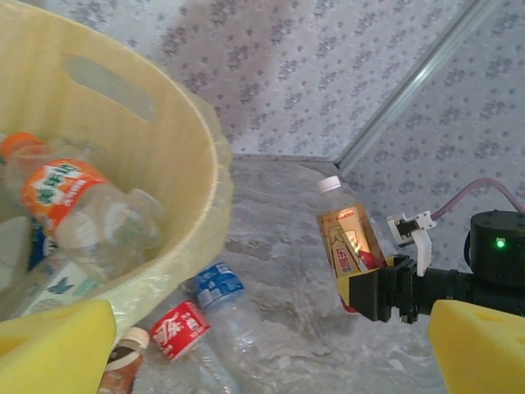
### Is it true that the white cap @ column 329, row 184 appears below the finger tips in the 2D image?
No.

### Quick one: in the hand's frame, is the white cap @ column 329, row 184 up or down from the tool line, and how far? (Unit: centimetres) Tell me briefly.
It's 10.0 centimetres down in the gripper's frame.

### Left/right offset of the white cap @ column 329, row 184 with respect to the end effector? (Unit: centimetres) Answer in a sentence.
In the left-right direction, the white cap @ column 329, row 184 is displaced from the claw by 8.0 centimetres right.

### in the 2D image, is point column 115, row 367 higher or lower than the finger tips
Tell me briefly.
In the 2D image, point column 115, row 367 appears lower than the finger tips.

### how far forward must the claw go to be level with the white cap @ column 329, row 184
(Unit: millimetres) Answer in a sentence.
Ignoring sideways offset, the white cap @ column 329, row 184 is ahead of the fingertips along the approach axis by 333 millimetres.

